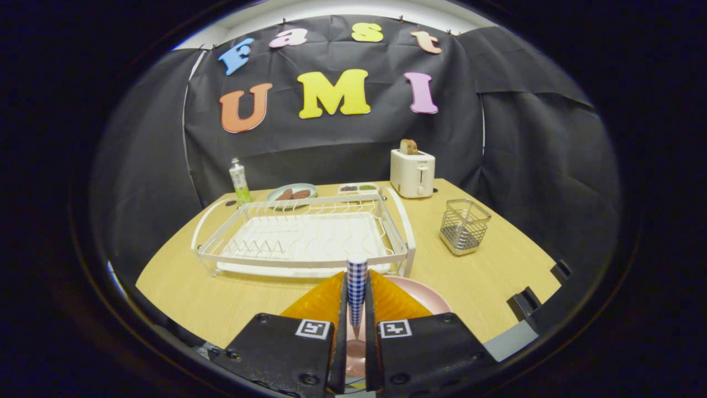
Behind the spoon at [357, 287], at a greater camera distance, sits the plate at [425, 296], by 119 millimeters.
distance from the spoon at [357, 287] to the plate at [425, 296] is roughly 188 millimeters
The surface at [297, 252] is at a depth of 345 millimeters.
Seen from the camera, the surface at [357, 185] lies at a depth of 722 millimeters.
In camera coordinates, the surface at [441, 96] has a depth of 710 millimeters.
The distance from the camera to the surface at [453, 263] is 299 millimeters.
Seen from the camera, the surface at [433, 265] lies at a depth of 302 millimeters.
